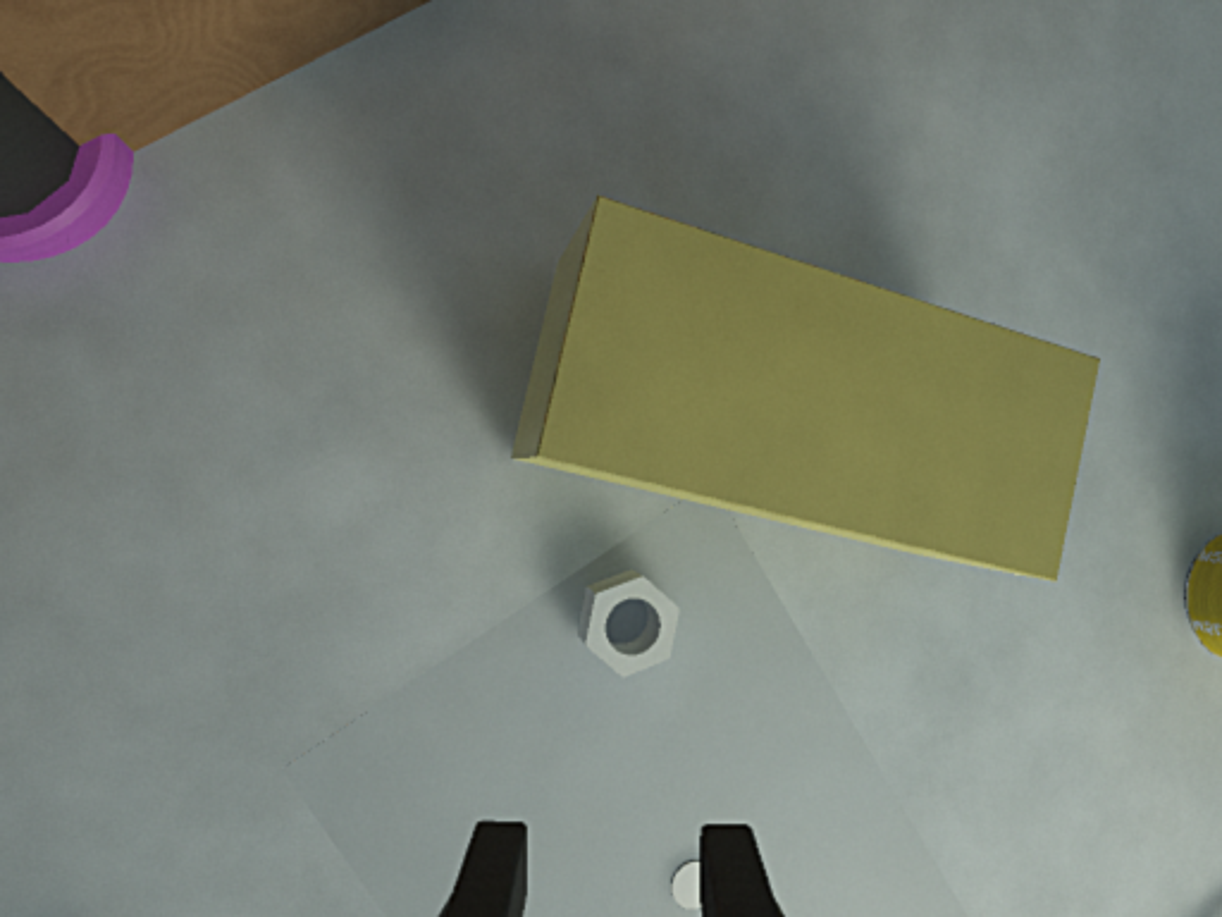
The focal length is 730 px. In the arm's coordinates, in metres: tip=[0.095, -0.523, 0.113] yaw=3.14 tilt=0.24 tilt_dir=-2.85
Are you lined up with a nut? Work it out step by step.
Nut: at (650, 636)
Where the gripper would land: (504, 606)
Error right in the picture ≈ 0.064 m
Error up in the picture ≈ -0.013 m
Picture right, in the arm's axes = (cos(yaw), sin(yaw)) = (cos(3.14), sin(3.14)) = (-1.000, 0.002)
Picture up, in the arm's axes = (-sin(yaw), cos(yaw)) = (-0.002, -1.000)
Move = error right · picture right + error up · picture up = 0.064 · (-1.000, 0.002) + (-0.013) · (-0.002, -1.000) = (-0.064, 0.013) m
Goal = tip + move = (0.095, -0.523) + (-0.064, 0.013) = (0.031, -0.510) m
Length of the move = √((-0.064)² + 0.013²) = 0.065 m
Lined up (within 0.02 m)? 0.065 ≥ 0.02, so no
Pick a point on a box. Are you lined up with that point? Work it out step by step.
Box: at (803, 397)
Where the gripper would land: (504, 606)
Error right in the picture ≈ 0.098 m
Error up in the picture ≈ 0.089 m
Picture right, in the arm's axes = (cos(yaw), sin(yaw)) = (cos(3.14), sin(3.14)) = (-1.000, 0.002)
Picture up, in the arm's axes = (-sin(yaw), cos(yaw)) = (-0.002, -1.000)
Move = error right · picture right + error up · picture up = 0.098 · (-1.000, 0.002) + 0.089 · (-0.002, -1.000) = (-0.098, -0.089) m
Goal = tip + move = (0.095, -0.523) + (-0.098, -0.089) = (-0.003, -0.612) m
Length of the move = √((-0.098)² + (-0.089)²) = 0.132 m
Lined up (within 0.02 m)? 0.132 ≥ 0.02, so no
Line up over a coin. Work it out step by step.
Coin: at (686, 884)
Where the gripper would land: (504, 606)
Error right in the picture ≈ 0.085 m
Error up in the picture ≈ -0.132 m
Picture right, in the arm's axes = (cos(yaw), sin(yaw)) = (cos(3.14), sin(3.14)) = (-1.000, 0.002)
Picture up, in the arm's axes = (-sin(yaw), cos(yaw)) = (-0.002, -1.000)
Move = error right · picture right + error up · picture up = 0.085 · (-1.000, 0.002) + (-0.132) · (-0.002, -1.000) = (-0.085, 0.132) m
Goal = tip + move = (0.095, -0.523) + (-0.085, 0.132) = (0.010, -0.391) m
Length of the move = √((-0.085)² + 0.132²) = 0.157 m
Already lined up (within 0.02 m)? 0.157 ≥ 0.02, so no
